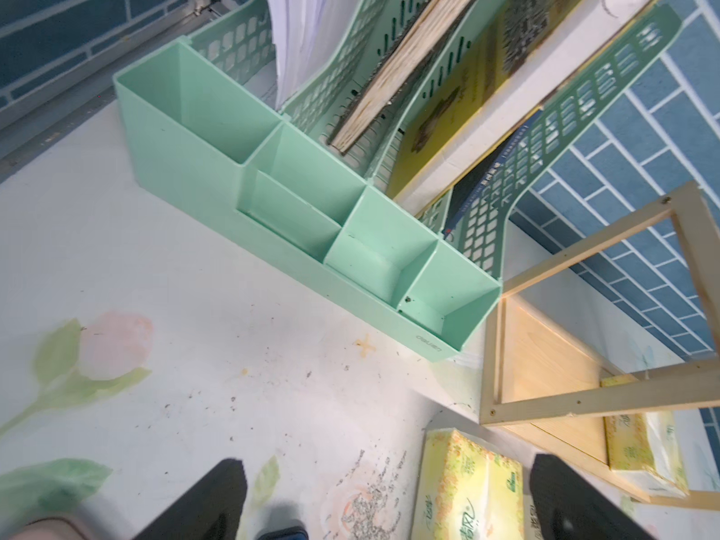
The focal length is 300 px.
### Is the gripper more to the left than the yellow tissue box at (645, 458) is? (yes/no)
yes

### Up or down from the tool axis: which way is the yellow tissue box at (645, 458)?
Move the gripper down.

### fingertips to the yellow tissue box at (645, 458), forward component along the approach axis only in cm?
Looks like 17.7 cm.

